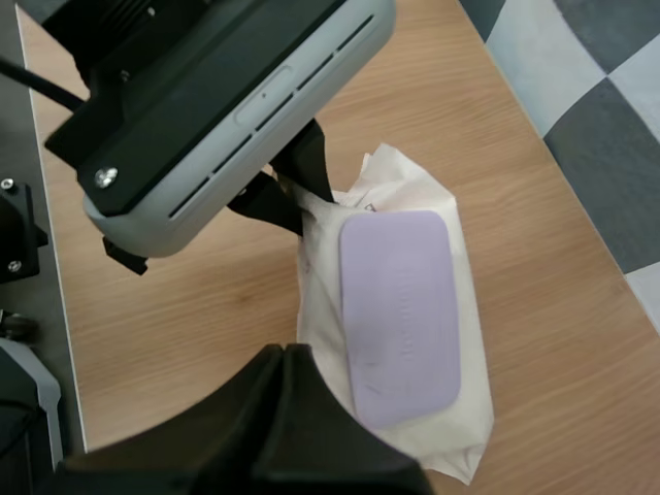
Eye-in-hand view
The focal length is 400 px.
[request] which one is more distant the surface at <167, 393> or the surface at <341, 32>
Answer in a sentence.
[reply] That's the surface at <167, 393>.
[request] delta depth the surface at <36, 57> vs the surface at <561, 426>? Tell me briefly.
[reply] 7.6 centimeters more distance.
[request] What's the depth of the surface at <289, 17> in this frame? Answer in a sentence.
[reply] I'd say 11.3 centimeters.
[request] How far does the camera sit from the surface at <258, 177>? Answer in a sentence.
[reply] I'd estimate 18.0 centimeters.
[request] What depth would a depth sensor at the camera report for the surface at <63, 195>? Tell me briefly.
[reply] 33.3 centimeters or so.
[request] Distance from the surface at <63, 195> to the surface at <258, 177>? Tell me briefly.
[reply] Straight line: 24.7 centimeters.
